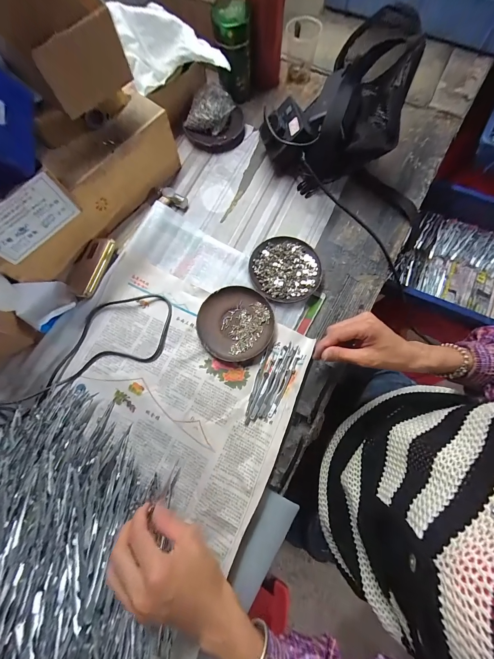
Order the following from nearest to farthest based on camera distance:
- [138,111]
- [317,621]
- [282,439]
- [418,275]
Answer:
1. [282,439]
2. [138,111]
3. [418,275]
4. [317,621]

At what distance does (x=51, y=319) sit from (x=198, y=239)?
0.26 metres

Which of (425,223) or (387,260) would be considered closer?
(387,260)

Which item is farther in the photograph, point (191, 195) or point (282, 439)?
point (191, 195)

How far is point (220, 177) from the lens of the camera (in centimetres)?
48.8

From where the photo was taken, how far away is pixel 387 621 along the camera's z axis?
0.32 meters

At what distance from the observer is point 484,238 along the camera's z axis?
23.63 inches

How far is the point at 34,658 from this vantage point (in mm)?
289

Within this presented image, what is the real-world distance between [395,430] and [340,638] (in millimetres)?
888

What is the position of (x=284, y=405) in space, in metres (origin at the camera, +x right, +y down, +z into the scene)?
(0.052, 0.107, 0.368)

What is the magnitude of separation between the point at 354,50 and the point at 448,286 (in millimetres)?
482

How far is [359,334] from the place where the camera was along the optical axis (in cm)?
32.2

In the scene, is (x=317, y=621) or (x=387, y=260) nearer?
(x=387, y=260)

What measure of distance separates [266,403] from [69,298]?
0.35 meters

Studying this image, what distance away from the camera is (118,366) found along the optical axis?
1.318ft

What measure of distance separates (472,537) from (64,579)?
16.74 inches

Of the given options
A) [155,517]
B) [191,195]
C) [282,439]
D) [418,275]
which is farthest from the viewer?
[418,275]

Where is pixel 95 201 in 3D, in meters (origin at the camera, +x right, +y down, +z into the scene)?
(-0.236, -0.200, 0.406)

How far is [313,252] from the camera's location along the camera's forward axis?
1.420ft

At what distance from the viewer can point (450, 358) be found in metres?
0.33

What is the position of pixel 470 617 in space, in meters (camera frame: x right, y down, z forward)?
(0.146, 0.188, 0.171)

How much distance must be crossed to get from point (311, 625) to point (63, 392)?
1.00m

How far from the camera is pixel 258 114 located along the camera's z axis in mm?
525
